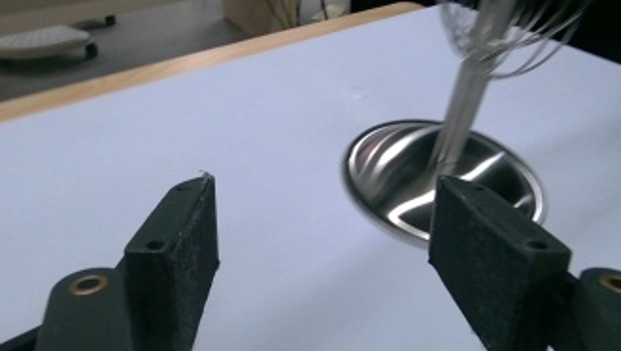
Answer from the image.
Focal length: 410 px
- Could you check if the spot at column 176, row 227 is closer to the camera than 31 mm?
- no
- nearer the camera? the spot at column 40, row 278 or the spot at column 180, row 317
- The spot at column 180, row 317, I think.
- What depth does the camera see the spot at column 238, row 253 at?
- 253 mm.
- Which one is less deep in the scene, the spot at column 168, row 167 or the spot at column 127, row 223?
- The spot at column 127, row 223 is closer to the camera.
- What is the depth value of the spot at column 593, row 248?
- About 274 mm.
- what's the real distance the spot at column 593, row 248 to the spot at column 127, row 223
- Around 304 mm.
